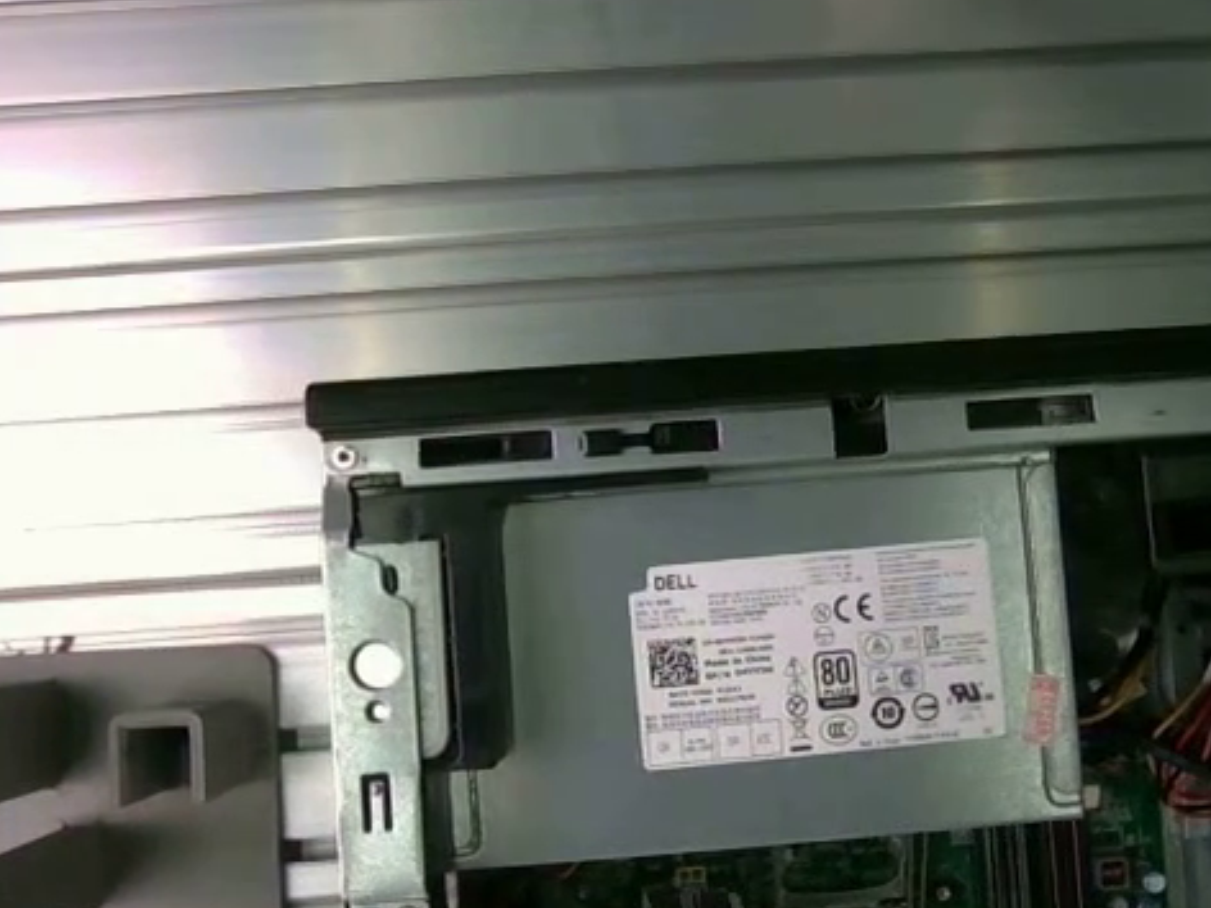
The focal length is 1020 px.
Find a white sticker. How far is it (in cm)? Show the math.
Position in the image: (832, 650)
Edges: (637, 670), (997, 638)
Size in pixels = √((997 - 637)² + (670 - 638)²) = 361 px
Physical size ≈ 7.7 cm
Depth = focal length · physical size / size in pixels = 1020 · 7.7 / 361 = 21.8 cm
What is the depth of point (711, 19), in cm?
38.5
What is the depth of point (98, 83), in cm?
37.7
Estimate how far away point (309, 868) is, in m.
0.365
